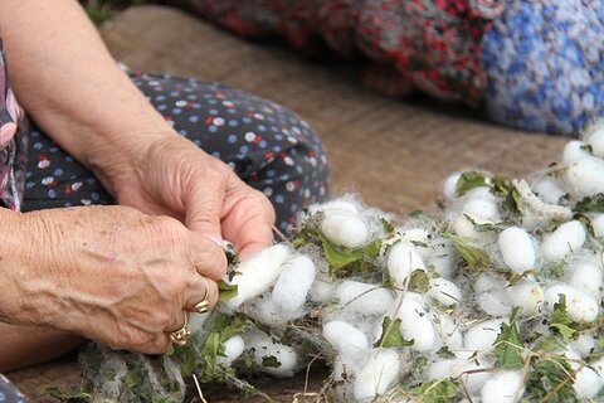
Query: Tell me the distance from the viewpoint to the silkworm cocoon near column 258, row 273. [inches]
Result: 37.0 in.
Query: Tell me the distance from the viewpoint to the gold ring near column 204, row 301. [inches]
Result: 35.9 in.
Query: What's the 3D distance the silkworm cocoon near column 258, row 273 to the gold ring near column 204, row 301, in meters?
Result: 0.040 m.
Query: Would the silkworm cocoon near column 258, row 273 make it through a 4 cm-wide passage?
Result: Yes.
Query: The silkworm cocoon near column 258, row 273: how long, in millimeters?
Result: 44 mm.
